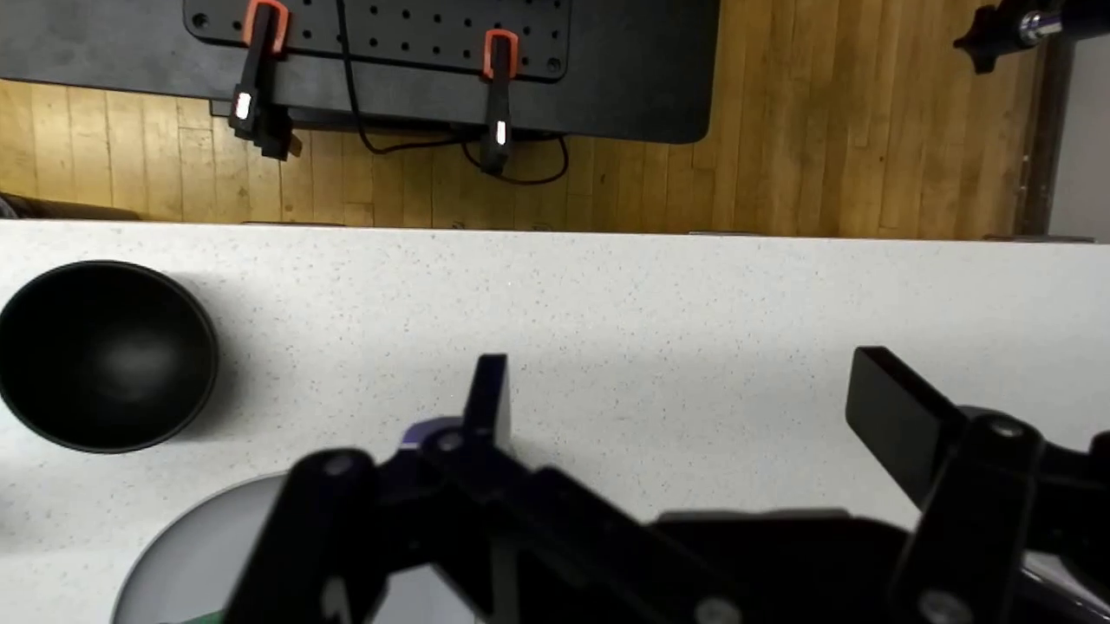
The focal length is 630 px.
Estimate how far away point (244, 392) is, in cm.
47.1
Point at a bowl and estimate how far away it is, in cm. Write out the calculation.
Position in the image: (107, 355)
Edges: (109, 261), (109, 453)
Size in the image = 453 − 261 = 192 px
True size ≈ 12.1 cm
Distance from the camera = focal length × true size / size in the image = 630 × 12.1 / 192 = 39.7 cm
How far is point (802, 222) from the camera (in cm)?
156.0
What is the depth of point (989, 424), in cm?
11.3
